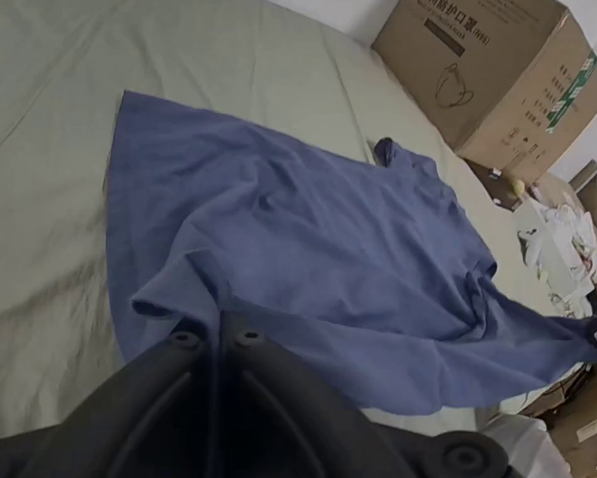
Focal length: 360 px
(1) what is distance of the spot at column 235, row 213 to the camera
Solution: It's about 13.2 in away.
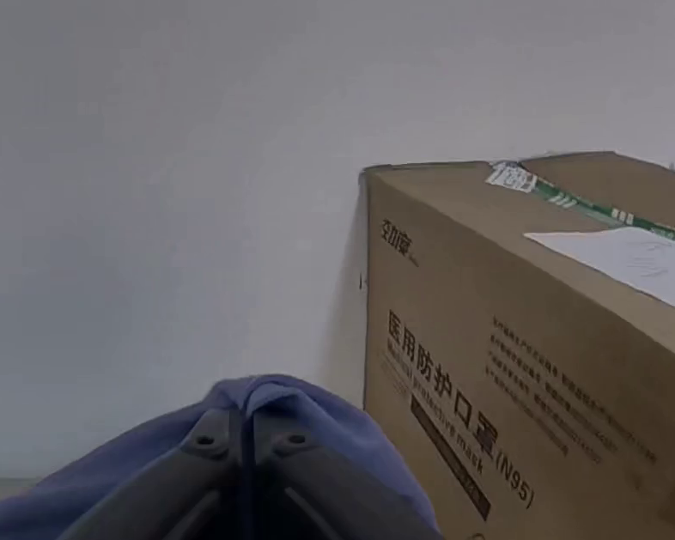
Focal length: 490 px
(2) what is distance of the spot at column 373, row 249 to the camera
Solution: It's about 29.4 in away.
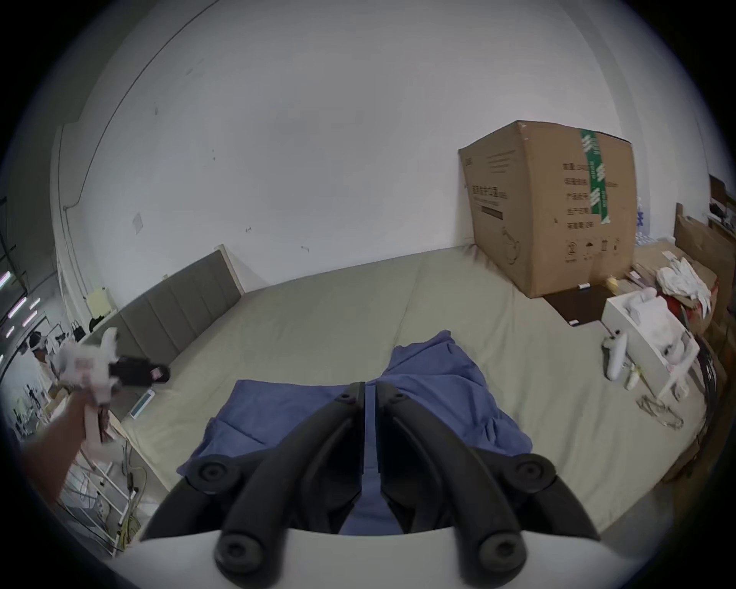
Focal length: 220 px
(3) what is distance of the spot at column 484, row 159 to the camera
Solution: It's about 24.6 in away.
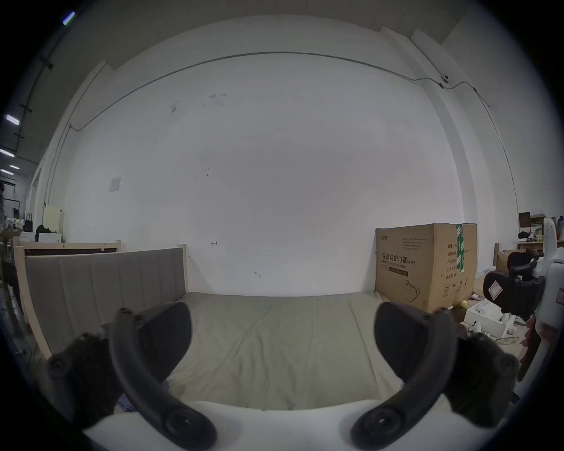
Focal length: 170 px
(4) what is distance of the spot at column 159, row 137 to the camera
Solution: It's about 50.0 in away.
